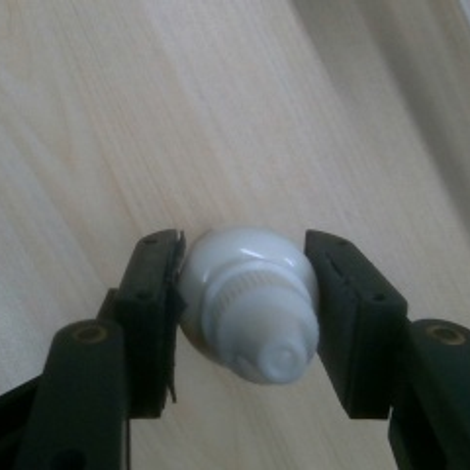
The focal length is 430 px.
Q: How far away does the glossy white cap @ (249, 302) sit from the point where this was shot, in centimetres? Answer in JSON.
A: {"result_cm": 7.5}
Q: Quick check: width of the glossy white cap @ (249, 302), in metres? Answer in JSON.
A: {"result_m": 0.027}
